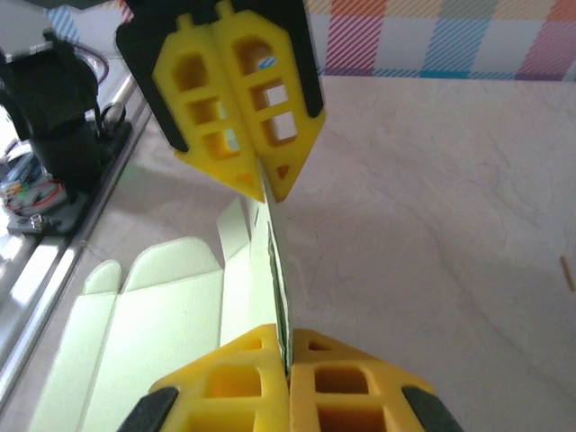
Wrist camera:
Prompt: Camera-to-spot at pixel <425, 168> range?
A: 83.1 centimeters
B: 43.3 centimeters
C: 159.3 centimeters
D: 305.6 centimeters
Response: B: 43.3 centimeters

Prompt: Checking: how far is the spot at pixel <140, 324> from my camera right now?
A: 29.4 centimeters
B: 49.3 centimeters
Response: A: 29.4 centimeters

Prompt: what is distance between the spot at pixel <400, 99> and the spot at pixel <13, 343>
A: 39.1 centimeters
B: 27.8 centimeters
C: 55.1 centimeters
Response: C: 55.1 centimeters

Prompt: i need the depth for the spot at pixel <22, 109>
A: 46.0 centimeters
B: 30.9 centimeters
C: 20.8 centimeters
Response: B: 30.9 centimeters

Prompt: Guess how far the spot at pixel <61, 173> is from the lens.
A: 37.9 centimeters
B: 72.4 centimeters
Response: A: 37.9 centimeters

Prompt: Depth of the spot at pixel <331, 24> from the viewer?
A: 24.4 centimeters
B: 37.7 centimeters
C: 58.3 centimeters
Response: C: 58.3 centimeters

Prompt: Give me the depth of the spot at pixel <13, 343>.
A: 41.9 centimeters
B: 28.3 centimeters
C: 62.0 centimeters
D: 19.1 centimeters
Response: B: 28.3 centimeters

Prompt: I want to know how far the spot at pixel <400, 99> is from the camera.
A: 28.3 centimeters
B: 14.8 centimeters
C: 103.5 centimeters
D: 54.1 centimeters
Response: D: 54.1 centimeters

